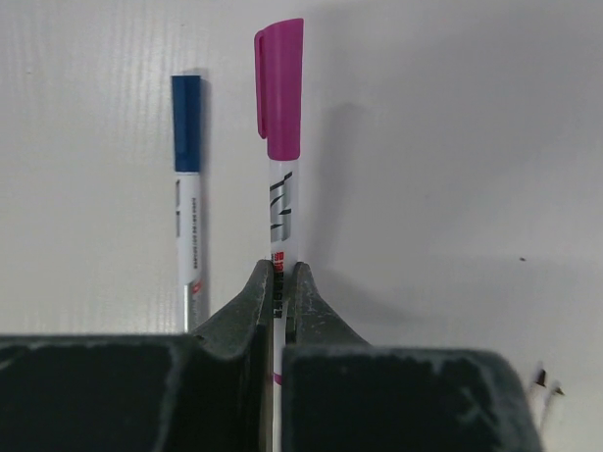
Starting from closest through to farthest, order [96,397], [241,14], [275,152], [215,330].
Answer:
[96,397]
[215,330]
[275,152]
[241,14]

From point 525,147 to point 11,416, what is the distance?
0.609ft

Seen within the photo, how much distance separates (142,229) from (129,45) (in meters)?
0.081

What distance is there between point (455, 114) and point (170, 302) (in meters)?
0.152

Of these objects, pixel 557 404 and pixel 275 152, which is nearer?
pixel 275 152

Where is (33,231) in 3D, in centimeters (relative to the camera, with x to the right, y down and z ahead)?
(-12.3, 0.3, 17.5)

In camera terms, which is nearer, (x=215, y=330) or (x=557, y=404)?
(x=215, y=330)

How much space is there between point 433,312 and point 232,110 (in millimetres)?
126

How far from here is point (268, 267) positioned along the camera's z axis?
0.441 feet

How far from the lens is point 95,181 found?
6.77 inches

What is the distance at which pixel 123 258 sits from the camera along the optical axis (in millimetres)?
175

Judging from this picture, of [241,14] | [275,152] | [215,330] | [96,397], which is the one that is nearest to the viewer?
[96,397]

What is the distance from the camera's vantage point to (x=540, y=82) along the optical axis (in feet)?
0.527

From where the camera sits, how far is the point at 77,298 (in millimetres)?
178

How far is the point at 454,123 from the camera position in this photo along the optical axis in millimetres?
164

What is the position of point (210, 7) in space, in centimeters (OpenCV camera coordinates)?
(-3.9, -9.4, 16.3)

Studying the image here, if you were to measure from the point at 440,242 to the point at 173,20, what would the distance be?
151mm

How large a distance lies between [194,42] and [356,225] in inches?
4.16

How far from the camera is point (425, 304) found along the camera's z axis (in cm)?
17.2

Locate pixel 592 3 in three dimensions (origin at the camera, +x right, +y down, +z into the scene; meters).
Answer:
(0.121, -0.092, 0.157)

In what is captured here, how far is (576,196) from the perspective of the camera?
165 mm

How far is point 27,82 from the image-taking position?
0.169 meters

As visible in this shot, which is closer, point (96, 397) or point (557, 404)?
point (96, 397)
